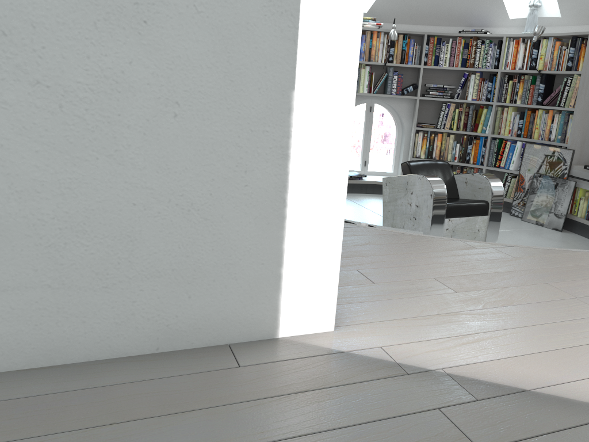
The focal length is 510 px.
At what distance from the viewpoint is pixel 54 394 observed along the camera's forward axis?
1039mm

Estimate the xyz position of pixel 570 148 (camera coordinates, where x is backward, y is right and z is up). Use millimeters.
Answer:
(-5448, 2953, 608)

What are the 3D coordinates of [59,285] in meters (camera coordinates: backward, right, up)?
(-1.10, -0.51, -0.17)

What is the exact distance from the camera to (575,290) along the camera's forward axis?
1.81 m

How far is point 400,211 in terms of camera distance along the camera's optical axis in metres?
4.60

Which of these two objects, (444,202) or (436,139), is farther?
(436,139)

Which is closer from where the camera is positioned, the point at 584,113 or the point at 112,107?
the point at 112,107

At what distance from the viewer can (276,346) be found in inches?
50.7

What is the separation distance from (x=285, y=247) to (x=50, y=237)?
0.53 m

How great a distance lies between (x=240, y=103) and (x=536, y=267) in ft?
4.84

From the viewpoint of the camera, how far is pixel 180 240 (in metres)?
1.18

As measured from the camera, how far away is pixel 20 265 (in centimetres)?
106

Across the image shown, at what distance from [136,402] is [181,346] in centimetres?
22

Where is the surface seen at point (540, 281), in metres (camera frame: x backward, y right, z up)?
(-1.88, 0.90, -0.28)

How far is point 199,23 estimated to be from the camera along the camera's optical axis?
3.53 feet

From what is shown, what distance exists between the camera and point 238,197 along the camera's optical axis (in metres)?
1.20

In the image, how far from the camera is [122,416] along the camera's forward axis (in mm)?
986

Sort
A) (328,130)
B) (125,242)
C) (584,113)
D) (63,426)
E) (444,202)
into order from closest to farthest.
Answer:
(63,426)
(125,242)
(328,130)
(444,202)
(584,113)

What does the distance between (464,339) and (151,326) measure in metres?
0.83

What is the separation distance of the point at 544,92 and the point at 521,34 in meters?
0.71

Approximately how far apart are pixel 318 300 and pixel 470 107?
553 cm

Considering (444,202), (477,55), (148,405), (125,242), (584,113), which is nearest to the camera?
(148,405)

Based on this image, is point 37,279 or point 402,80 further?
point 402,80
